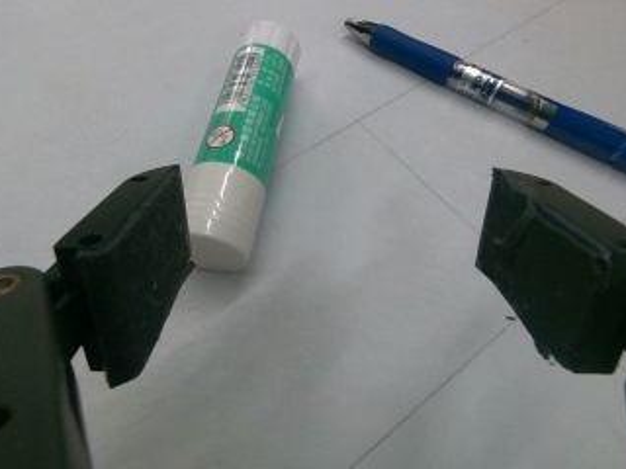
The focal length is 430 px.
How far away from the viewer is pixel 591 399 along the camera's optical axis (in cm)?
12.2

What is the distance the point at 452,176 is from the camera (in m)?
0.16

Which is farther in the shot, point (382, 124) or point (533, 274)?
point (382, 124)

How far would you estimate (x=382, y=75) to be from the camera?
184 millimetres

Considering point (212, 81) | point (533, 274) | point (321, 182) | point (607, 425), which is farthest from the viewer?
point (212, 81)

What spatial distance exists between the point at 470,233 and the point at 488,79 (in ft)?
0.22

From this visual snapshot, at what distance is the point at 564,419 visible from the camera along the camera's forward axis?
0.12 meters

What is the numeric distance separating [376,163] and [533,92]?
0.225 feet

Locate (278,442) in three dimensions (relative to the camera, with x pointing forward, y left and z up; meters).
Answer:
(0.115, 0.009, -0.057)

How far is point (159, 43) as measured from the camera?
0.19 metres

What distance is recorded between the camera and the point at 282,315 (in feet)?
0.43

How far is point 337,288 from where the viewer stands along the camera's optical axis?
137mm

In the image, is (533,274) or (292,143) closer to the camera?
(533,274)

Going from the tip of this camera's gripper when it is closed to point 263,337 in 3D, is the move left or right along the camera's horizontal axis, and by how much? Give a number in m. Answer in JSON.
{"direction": "left", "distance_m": 0.018}

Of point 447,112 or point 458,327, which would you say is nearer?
point 458,327

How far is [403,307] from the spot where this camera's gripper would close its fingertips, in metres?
0.05

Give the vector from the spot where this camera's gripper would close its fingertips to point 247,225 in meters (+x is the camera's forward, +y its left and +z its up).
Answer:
(0.019, 0.023, -0.002)

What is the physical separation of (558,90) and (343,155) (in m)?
0.10

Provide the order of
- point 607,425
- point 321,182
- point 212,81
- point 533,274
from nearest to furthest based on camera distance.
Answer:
point 533,274
point 607,425
point 321,182
point 212,81

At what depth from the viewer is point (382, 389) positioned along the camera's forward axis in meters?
0.12

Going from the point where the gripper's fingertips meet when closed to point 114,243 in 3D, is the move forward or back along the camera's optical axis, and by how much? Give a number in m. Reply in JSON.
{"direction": "back", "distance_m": 0.035}

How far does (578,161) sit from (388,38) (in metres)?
0.09

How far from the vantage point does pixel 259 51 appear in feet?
0.51

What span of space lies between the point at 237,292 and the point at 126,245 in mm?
63

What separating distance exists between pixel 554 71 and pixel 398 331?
14.0 cm

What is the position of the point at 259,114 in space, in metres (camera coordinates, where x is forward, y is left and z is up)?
(0.142, 0.018, 0.040)

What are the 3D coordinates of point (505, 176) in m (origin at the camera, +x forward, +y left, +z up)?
(0.096, -0.044, 0.013)
